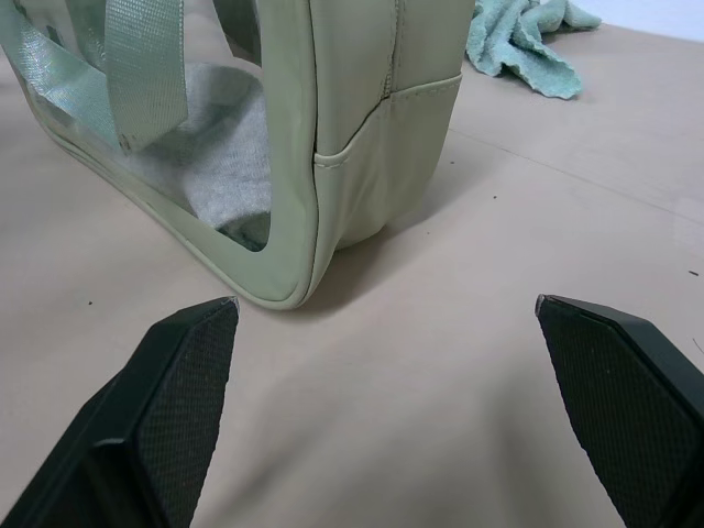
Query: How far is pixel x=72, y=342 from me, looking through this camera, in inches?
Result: Pixel x=72, y=342 sits about 6.5 inches away.
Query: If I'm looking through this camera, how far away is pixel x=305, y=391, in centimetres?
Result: About 15.1 centimetres from the camera.
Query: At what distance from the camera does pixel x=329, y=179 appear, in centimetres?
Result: Pixel x=329, y=179 sits about 13.5 centimetres away.
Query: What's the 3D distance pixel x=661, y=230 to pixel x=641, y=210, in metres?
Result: I'd say 0.017 metres.
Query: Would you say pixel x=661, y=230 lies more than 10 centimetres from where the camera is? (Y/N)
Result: Y
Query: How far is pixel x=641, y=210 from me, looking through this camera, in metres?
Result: Depth: 0.238 metres.
